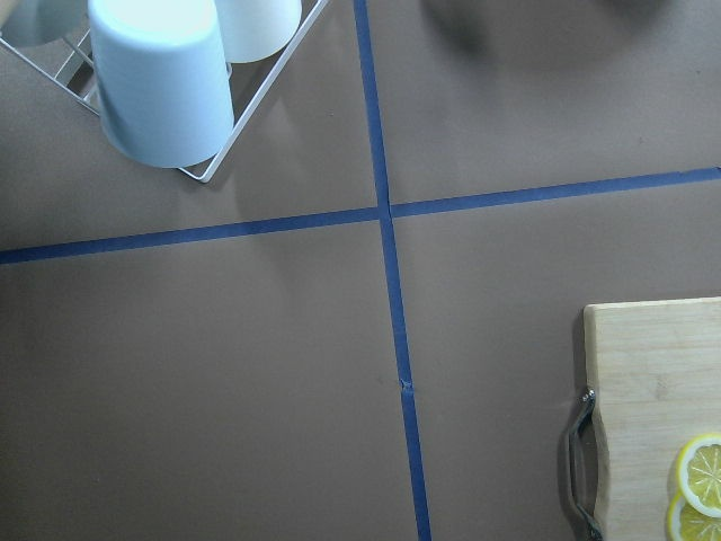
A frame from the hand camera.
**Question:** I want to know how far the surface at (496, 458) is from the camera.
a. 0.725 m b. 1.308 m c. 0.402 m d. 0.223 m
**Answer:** c. 0.402 m

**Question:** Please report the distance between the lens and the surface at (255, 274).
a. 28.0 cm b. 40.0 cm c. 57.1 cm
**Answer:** b. 40.0 cm

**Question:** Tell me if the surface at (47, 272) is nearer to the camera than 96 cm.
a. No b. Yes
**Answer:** b. Yes

